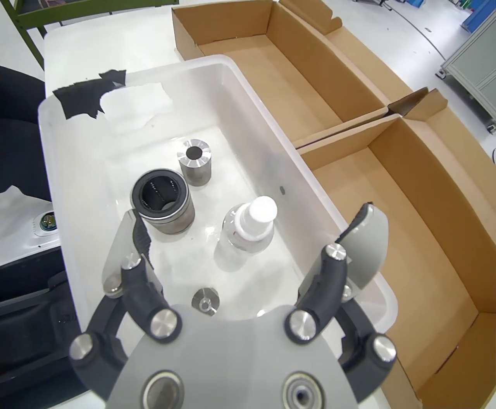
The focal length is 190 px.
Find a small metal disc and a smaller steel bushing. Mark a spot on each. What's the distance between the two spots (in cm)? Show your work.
Small metal disc: at (204, 303), depth ≈ 15.8 cm
Smaller steel bushing: at (195, 163), depth ≈ 20.5 cm
Offset across the image ≈ 13.0 cm
Depth offset = 20.5 - 15.8 = 4.7 cm
Distance = √(offset across the image² + depth offset²) = √(13.0² + 4.7²) = 13.8 cm
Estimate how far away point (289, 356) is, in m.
0.050
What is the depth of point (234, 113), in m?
0.233
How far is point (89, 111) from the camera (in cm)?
18.3
